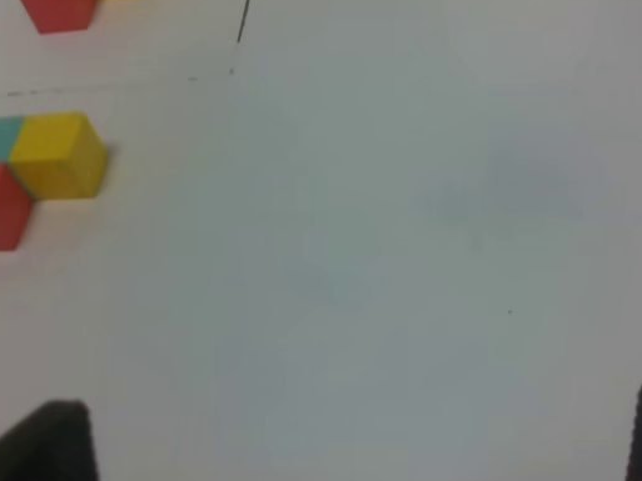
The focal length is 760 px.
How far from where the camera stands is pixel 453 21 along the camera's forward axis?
0.500 meters

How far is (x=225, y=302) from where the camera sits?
39.4 cm

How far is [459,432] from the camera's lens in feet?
1.107

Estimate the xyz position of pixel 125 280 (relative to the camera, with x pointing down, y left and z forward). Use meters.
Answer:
(0.021, 0.104, 0.411)

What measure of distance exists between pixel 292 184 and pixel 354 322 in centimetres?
10.1

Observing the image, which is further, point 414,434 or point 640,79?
point 640,79

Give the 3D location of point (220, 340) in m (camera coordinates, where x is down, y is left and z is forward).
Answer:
(0.050, 0.050, 0.381)

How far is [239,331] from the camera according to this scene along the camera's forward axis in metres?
0.383

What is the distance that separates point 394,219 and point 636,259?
0.402 feet

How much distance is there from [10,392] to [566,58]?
0.364 m

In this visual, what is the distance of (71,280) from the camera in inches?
16.32

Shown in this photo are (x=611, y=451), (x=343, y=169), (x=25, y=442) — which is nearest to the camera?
(x=25, y=442)

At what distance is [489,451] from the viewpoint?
0.331 metres

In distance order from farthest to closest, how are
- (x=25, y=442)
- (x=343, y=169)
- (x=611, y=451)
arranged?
1. (x=343, y=169)
2. (x=611, y=451)
3. (x=25, y=442)

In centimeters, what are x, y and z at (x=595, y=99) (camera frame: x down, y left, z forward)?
(-8.2, -15.9, 44.2)

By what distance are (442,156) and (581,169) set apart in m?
0.075

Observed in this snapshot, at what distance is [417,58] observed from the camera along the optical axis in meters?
0.486

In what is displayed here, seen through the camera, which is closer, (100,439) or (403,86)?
(100,439)

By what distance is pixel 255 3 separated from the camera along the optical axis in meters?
0.545

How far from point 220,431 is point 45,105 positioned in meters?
0.269

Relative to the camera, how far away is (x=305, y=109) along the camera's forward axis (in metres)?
0.474

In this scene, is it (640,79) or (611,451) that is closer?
(611,451)
